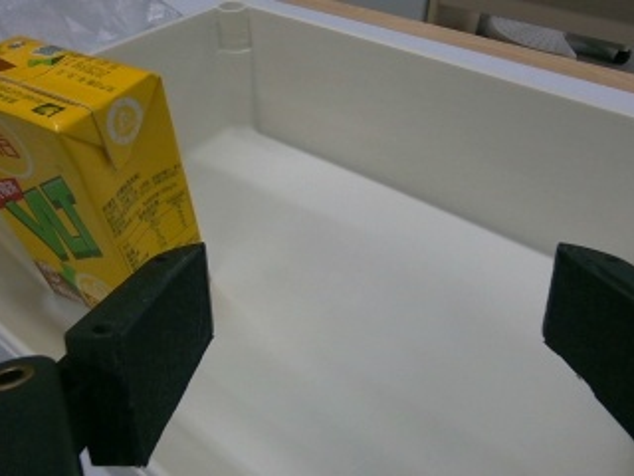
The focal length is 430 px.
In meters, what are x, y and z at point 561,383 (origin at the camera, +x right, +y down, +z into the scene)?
(0.102, 0.061, 0.174)

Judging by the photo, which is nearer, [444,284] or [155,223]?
[155,223]

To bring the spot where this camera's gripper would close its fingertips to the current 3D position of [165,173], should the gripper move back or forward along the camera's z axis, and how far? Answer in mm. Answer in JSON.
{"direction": "forward", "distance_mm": 47}

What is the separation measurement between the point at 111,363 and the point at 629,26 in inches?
59.56

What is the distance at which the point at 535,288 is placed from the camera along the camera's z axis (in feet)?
0.684

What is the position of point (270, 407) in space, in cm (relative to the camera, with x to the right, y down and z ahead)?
(-1.8, 6.7, 17.1)

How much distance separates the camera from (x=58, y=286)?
7.50 inches

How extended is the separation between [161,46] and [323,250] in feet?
0.471

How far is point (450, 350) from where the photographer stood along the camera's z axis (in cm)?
18.7

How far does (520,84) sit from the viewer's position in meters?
0.194

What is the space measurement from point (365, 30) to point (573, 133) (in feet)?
1.022

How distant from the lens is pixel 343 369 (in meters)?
0.182

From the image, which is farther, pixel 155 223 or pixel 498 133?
pixel 498 133

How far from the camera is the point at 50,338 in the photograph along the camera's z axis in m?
0.187

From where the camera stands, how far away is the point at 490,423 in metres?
0.164

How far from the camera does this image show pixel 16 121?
0.123m

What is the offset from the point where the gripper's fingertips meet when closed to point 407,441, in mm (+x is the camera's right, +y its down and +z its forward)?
(19, 70, 49)

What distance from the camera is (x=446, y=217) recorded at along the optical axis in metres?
0.246

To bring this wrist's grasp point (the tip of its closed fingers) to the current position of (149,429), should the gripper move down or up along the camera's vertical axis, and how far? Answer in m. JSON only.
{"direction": "down", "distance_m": 0.025}

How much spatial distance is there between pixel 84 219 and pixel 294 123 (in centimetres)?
17.0

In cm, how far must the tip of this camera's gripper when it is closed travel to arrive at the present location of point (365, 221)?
13.4

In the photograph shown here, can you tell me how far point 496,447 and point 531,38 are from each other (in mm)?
1864

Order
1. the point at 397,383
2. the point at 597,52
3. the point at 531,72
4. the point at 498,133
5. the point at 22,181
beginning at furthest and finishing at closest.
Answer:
the point at 597,52
the point at 531,72
the point at 498,133
the point at 397,383
the point at 22,181

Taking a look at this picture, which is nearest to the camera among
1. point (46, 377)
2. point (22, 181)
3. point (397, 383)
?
point (46, 377)

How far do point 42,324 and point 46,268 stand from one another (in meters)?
0.028

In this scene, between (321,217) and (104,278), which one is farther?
(321,217)

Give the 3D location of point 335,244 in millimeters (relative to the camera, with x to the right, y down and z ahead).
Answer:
(11, 4, 232)
